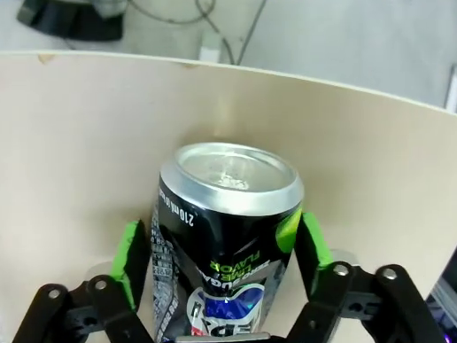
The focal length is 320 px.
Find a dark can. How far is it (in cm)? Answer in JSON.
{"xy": [227, 211], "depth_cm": 9.6}
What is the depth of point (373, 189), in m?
0.14
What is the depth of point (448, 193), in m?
0.15
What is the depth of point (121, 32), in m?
0.81
